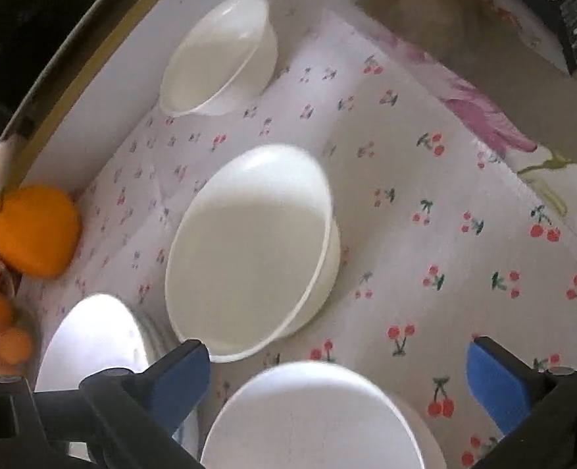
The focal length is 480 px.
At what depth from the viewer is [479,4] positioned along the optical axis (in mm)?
578

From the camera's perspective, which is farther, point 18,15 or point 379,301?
point 18,15

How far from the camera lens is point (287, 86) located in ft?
1.123

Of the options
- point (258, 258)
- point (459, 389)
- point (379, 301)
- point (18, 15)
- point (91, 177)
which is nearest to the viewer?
point (459, 389)

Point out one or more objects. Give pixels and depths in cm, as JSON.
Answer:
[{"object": "cherry-print tablecloth", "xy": [443, 195], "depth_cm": 22.4}]

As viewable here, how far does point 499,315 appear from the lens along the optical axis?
0.189m

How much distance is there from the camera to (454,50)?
616 mm

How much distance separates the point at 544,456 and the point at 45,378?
1.194 feet

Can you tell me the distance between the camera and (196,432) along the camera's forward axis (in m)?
0.262

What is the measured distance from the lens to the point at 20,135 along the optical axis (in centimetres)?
48.4

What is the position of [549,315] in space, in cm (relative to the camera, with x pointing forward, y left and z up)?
(17.5, -10.3, -3.3)

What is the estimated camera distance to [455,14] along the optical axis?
23.07 inches

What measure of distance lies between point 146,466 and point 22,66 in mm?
417

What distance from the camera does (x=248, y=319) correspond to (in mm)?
278

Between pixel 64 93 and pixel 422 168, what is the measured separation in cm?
37.5

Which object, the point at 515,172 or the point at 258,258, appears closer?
the point at 515,172

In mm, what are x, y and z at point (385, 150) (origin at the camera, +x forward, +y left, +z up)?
(259, -52, 45)

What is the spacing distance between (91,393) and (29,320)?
446mm
